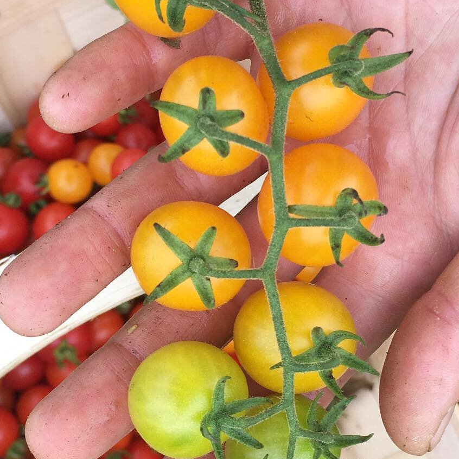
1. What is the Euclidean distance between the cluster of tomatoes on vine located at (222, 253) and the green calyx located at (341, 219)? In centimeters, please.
3.4
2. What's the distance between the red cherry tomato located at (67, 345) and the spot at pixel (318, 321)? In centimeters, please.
15.3
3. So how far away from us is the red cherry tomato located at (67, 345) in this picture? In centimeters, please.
40.9
